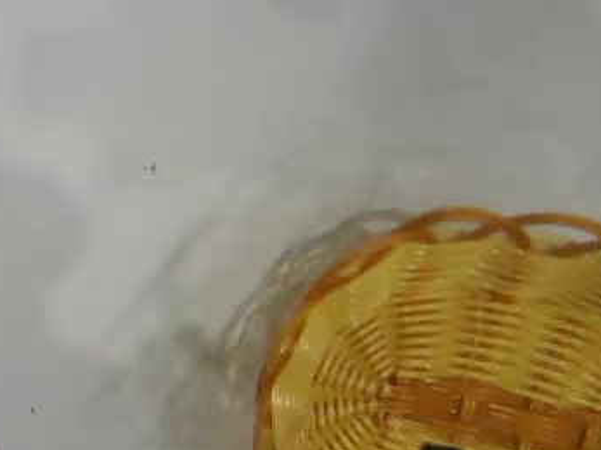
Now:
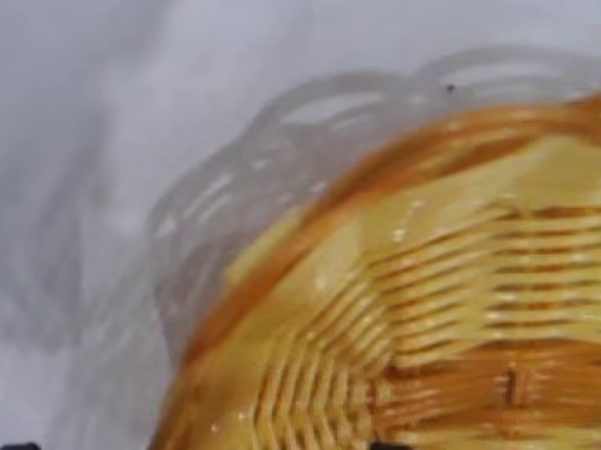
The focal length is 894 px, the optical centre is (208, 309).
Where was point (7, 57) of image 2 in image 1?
[191, 181]
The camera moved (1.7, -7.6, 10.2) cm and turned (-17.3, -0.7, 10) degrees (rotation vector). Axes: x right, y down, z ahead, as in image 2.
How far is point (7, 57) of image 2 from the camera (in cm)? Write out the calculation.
In image 1: (191, 181)
Lens distortion: small
With the camera's turn undone = (191, 181) rotated by (17.3, 0.7, -10) degrees = (152, -110)
Parallax in y = -110 - 57 = -167 px
Pixels from centre = -110 - 309 = -419 px
Depth = (focal length · move down - pixels from centre · move ahead) / parallax = (894 · (-7.6) - (-419) · 10.2) / (-167) = (-6794.4 - (-4273.8)) / (-167) = -2520.6 / (-167) = 15.1 cm
